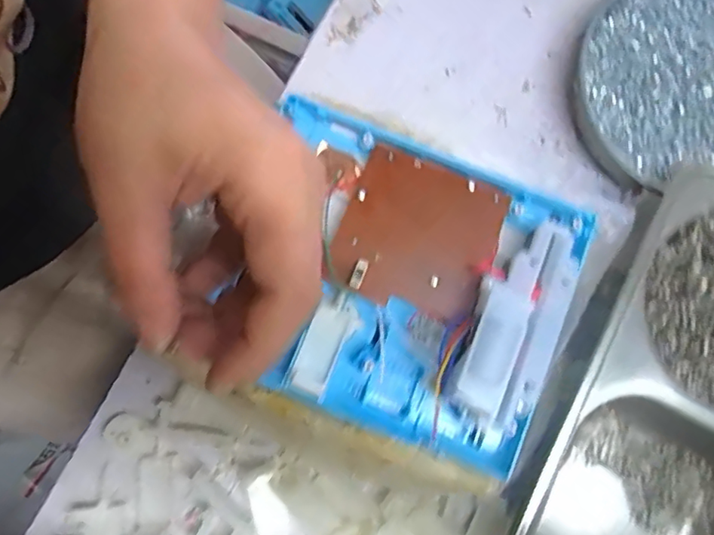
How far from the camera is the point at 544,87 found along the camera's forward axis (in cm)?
32.2

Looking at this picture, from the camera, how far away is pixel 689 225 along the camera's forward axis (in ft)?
0.864

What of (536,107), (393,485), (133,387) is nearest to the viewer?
(393,485)

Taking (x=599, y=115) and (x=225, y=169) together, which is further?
(x=599, y=115)

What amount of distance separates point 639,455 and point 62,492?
0.293m

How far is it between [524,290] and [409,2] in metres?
0.201

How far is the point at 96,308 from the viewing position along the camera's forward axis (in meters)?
0.347

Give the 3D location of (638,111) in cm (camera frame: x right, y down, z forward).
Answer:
(16.2, -8.9, 31.1)

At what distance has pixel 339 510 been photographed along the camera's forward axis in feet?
0.885

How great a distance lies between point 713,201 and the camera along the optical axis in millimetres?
264

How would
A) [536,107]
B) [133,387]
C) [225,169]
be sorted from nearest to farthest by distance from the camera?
[225,169] < [133,387] < [536,107]

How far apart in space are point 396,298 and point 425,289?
0.57 inches

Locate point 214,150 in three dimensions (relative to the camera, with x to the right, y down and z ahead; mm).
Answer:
(-43, -35, 163)

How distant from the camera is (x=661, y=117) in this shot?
31.0 centimetres

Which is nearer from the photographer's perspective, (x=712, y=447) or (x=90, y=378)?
(x=712, y=447)

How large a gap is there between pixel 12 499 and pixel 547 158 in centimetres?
61.7

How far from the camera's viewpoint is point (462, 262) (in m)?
0.259

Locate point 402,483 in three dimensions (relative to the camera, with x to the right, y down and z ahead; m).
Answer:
(0.021, 0.099, 0.250)

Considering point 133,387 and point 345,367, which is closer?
point 345,367

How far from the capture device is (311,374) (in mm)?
238

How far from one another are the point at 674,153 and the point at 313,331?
22.4 centimetres

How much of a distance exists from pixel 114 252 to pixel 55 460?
535mm

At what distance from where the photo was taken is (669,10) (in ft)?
1.029
